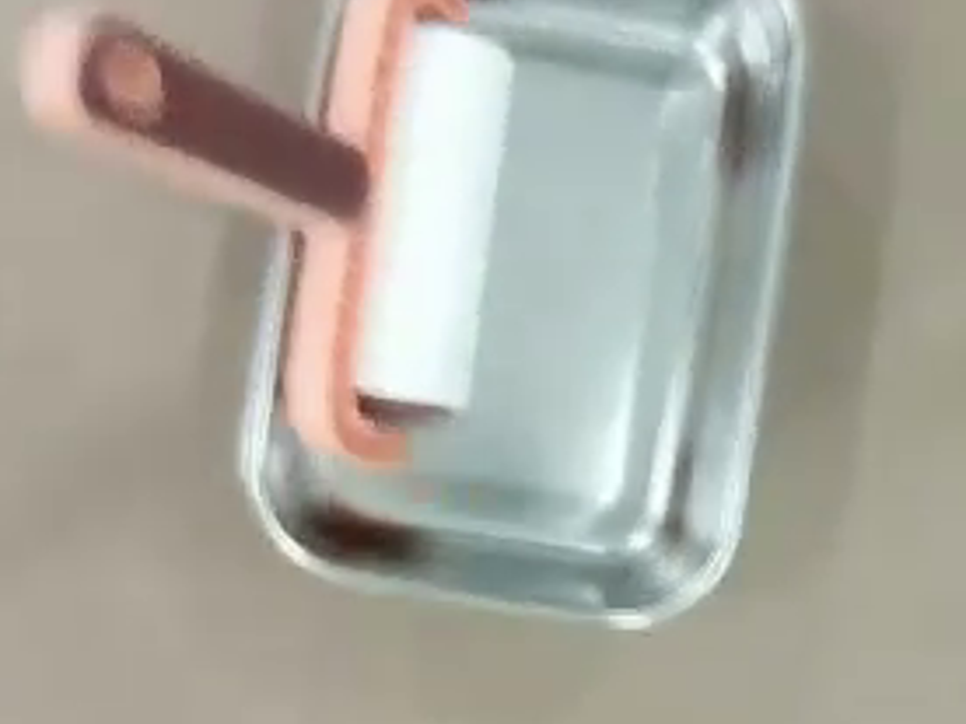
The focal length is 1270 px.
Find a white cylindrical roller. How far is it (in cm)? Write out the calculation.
Location: (453, 96)
Endpoints: (405, 407), (459, 30)
Apparent size = √((459 - 405)² + (407 - 30)²) = 381 px
Physical size ≈ 10.2 cm
Depth = focal length × physical size / apparent size = 1270 × 10.2 / 381 = 34.0 cm
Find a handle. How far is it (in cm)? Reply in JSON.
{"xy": [117, 89], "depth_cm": 21.3}
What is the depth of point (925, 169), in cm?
38.3
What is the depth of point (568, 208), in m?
0.373
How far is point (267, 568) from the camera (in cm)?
37.0
